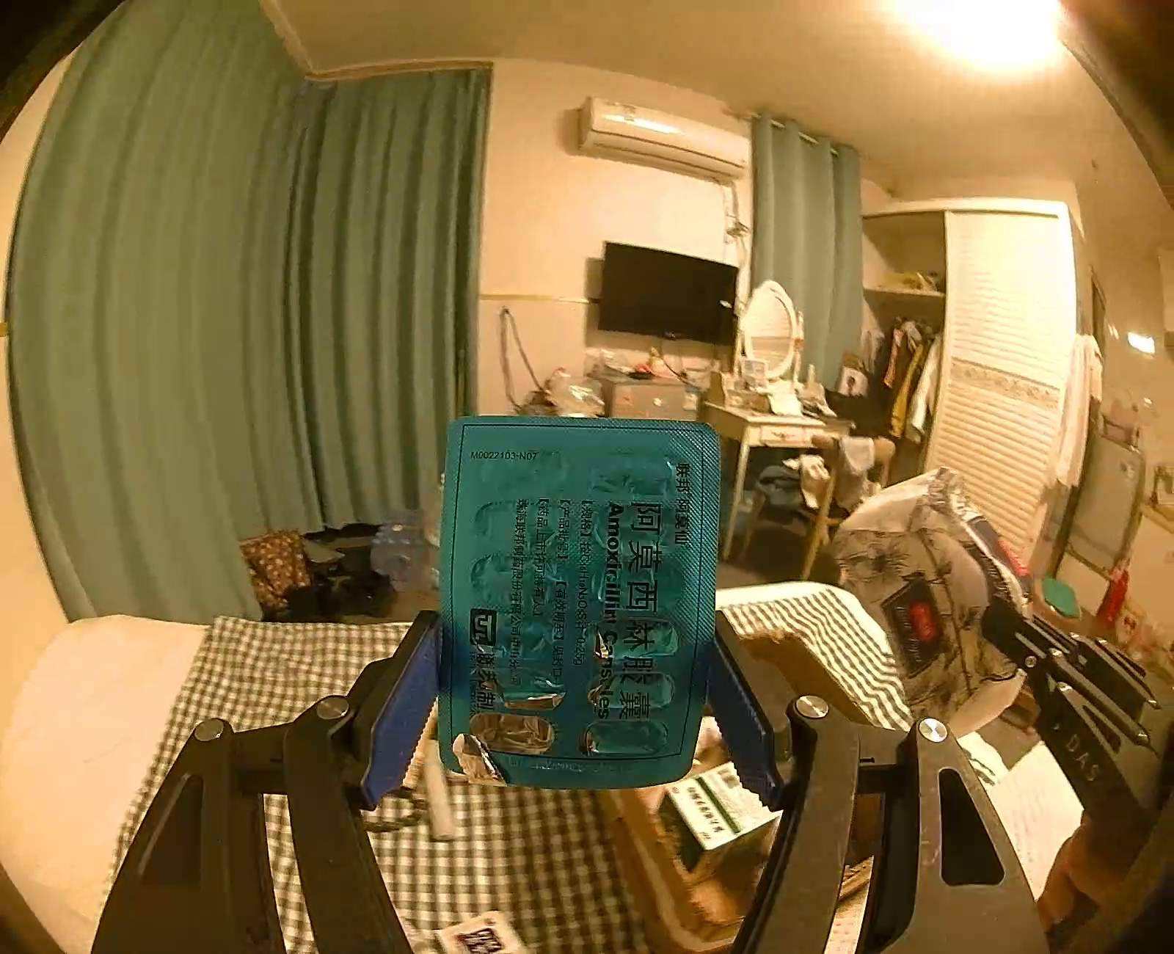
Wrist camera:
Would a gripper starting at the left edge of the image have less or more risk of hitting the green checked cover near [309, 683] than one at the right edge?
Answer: More
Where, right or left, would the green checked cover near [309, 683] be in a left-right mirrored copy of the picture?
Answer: Right
